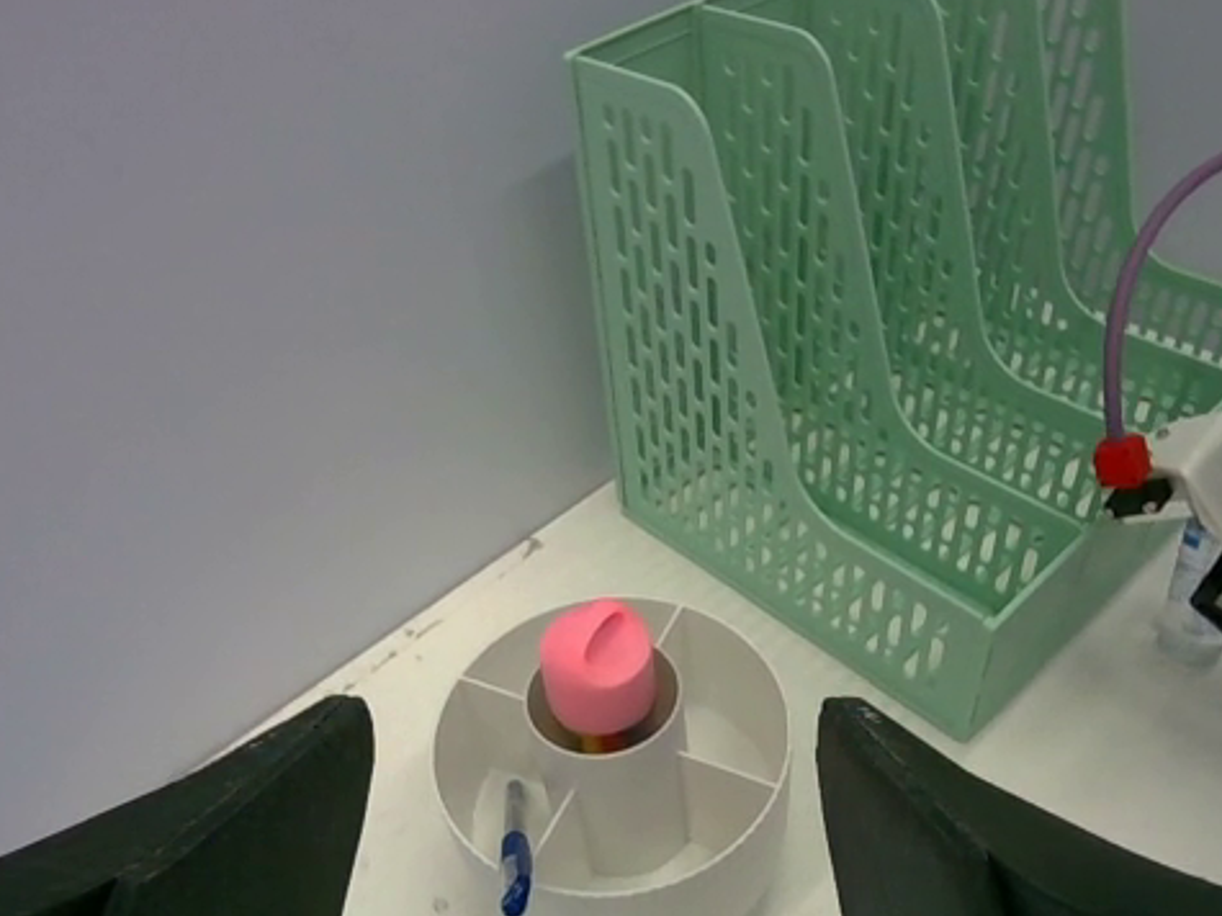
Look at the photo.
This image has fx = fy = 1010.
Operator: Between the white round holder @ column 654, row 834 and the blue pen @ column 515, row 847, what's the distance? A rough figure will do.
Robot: That's roughly 7 cm.
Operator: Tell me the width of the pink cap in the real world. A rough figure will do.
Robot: About 4 cm across.
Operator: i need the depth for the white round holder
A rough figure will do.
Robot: Around 42 cm.
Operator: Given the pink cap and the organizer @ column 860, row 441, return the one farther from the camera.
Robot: My answer is the organizer.
